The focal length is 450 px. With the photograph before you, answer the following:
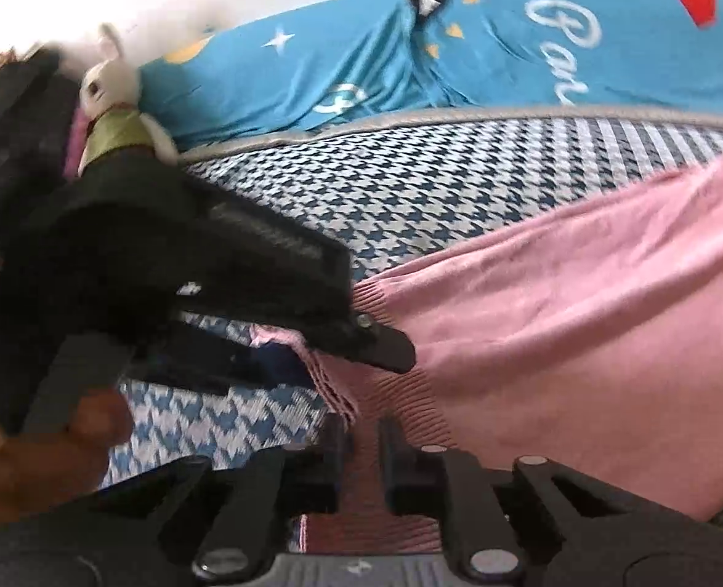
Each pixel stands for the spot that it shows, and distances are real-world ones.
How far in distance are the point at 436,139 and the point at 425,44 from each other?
12.5 cm

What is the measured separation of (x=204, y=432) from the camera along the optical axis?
267 mm

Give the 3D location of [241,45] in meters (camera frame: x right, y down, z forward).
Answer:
(-0.165, -0.348, 0.562)

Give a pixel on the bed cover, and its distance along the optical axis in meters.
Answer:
(416, 187), 0.408 meters

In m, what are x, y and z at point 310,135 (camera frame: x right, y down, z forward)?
(-0.066, -0.207, 0.578)

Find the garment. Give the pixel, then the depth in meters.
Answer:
(632,292), 0.213 meters

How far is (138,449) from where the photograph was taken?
0.883 feet

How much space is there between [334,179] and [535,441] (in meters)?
0.369

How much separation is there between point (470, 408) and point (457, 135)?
36.5cm

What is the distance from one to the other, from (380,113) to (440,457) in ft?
1.657

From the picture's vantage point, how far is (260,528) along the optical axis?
6.2 cm

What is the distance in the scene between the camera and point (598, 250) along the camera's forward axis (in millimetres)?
255

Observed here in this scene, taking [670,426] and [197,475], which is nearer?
[197,475]

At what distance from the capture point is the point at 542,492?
2.80 inches

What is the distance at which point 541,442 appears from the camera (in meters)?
0.165

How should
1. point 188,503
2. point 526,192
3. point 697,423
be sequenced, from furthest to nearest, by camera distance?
1. point 526,192
2. point 697,423
3. point 188,503

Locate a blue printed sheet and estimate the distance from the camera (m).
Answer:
(478, 58), 0.464 m

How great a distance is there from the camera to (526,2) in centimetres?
41.7

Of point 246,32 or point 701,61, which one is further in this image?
point 246,32

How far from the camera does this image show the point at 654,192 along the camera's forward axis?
0.875 ft

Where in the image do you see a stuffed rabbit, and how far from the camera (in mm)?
[111, 95], 589 mm
